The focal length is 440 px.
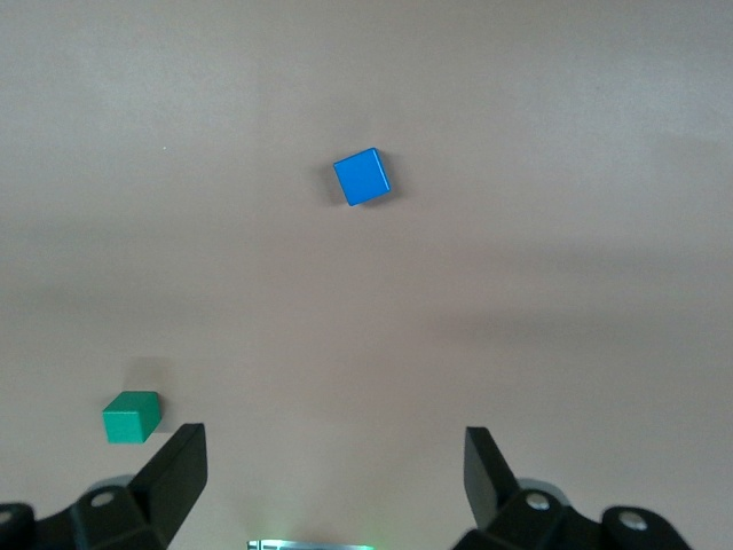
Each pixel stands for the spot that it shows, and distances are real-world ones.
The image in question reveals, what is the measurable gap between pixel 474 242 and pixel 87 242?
0.484m

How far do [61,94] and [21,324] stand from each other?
1.001ft

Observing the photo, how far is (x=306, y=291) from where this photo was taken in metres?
0.567

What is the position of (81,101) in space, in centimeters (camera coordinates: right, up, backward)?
(-33.1, 20.2, -50.6)

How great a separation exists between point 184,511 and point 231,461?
1.849ft

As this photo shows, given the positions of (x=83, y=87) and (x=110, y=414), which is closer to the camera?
(x=83, y=87)

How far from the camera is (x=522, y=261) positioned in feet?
1.813

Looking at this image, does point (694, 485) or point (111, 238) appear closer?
point (111, 238)

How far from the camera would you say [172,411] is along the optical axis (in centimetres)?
61.8

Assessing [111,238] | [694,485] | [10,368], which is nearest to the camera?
[111,238]

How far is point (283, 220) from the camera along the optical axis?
1.778ft

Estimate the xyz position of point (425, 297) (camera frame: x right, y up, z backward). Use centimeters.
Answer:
(7.1, -2.6, -56.7)

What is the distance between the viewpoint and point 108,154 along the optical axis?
522 millimetres

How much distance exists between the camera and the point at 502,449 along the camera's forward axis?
0.629 meters

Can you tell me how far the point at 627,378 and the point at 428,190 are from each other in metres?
0.374

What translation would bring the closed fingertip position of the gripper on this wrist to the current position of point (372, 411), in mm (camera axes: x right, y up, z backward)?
(15, -128, -450)

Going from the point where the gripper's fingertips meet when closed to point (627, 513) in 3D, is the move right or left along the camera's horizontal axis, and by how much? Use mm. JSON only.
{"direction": "right", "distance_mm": 68}

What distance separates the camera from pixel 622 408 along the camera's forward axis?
0.608 meters

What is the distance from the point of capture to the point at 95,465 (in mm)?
644

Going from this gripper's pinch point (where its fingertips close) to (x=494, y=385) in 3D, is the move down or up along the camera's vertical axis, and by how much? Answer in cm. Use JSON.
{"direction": "down", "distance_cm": 8.8}

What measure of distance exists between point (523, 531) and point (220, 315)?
0.533 meters

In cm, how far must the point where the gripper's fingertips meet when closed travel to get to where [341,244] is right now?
39.9

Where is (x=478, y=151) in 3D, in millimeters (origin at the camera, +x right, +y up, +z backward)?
(127, 146, -517)

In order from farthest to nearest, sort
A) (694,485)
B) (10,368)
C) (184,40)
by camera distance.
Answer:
(694,485), (10,368), (184,40)

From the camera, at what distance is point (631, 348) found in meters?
0.583

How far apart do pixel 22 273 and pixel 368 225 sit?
449 mm
